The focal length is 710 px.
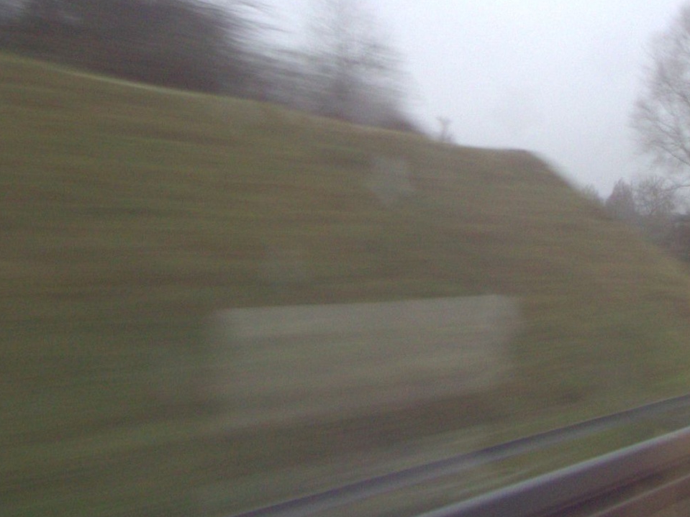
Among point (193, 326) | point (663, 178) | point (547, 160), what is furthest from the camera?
point (663, 178)

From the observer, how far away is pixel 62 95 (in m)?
7.72

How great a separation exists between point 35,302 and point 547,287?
6.21 meters

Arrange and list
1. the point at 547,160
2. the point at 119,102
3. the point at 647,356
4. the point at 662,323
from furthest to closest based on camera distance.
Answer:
1. the point at 547,160
2. the point at 662,323
3. the point at 647,356
4. the point at 119,102

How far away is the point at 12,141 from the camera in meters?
6.85

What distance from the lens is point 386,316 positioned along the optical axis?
7120mm

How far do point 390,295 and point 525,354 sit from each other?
1.70 m

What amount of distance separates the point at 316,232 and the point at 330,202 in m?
0.66

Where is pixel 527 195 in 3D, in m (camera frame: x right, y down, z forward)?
(3.03, -1.01, 11.59)

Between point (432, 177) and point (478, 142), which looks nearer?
point (432, 177)

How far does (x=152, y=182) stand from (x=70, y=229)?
3.77 feet

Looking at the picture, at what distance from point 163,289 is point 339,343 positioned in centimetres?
157

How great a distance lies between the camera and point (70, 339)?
5328 millimetres

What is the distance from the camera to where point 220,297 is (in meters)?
6.30

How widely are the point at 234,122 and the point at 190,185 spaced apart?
1.64 metres

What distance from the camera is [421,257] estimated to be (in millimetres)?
8353

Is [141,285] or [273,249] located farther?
[273,249]

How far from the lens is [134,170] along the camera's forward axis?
7.30 meters

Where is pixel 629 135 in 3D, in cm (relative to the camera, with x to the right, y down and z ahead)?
(1320, -546, 3186)

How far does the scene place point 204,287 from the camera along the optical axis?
637cm

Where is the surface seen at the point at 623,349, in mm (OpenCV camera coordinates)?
(3563, 1123, 8856)

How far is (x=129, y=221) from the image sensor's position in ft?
21.8
